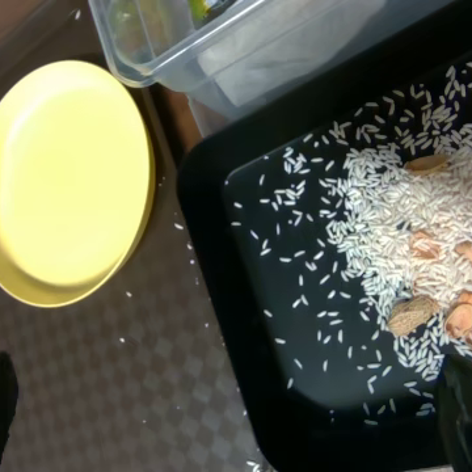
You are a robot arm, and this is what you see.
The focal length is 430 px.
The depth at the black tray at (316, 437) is 238 mm.
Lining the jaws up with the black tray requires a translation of 53 mm to the right and 131 mm down.
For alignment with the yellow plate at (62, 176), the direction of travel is left.
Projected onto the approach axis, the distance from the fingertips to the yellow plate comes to 248 mm.
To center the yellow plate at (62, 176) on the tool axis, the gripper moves 125 mm to the left and 26 mm down.
